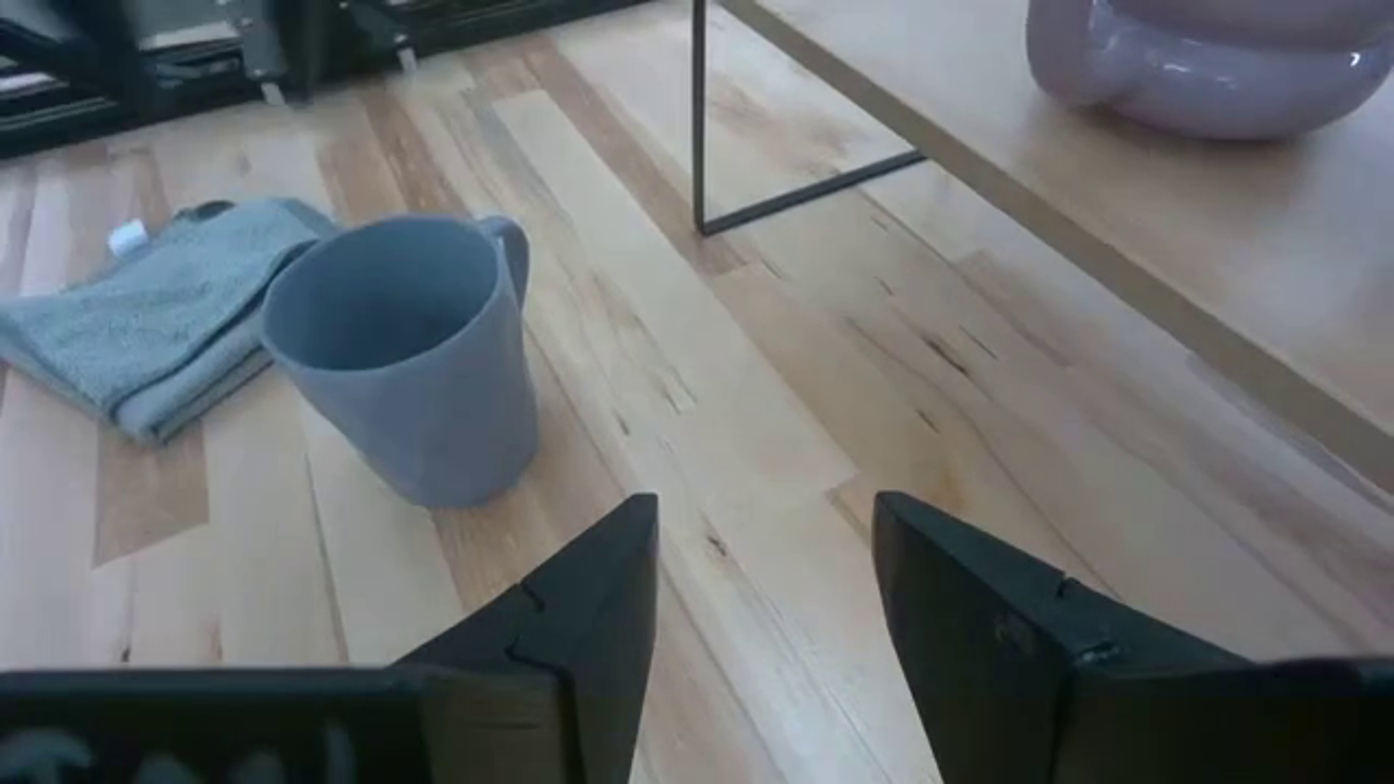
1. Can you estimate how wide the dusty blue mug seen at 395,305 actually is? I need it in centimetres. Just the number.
8.2
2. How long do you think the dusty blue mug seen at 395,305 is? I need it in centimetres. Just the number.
11.6
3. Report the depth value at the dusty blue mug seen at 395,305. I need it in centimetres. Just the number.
30.4
